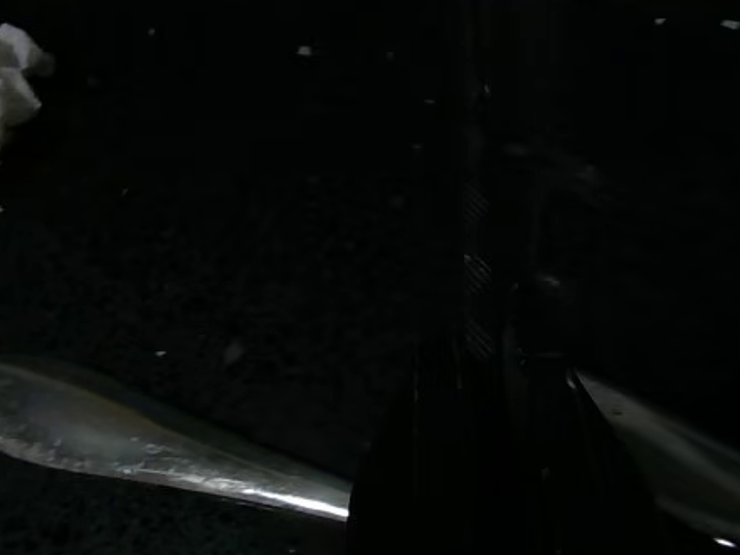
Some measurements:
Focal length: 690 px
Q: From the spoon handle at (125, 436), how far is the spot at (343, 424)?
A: 4 cm
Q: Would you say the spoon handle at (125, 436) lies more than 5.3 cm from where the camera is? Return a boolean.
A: true
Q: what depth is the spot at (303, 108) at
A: 16 cm
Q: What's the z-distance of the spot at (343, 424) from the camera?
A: 12 cm
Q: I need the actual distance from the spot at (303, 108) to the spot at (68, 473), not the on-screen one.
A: 9 cm
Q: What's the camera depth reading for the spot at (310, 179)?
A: 15 cm
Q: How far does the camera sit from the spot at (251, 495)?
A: 12 cm
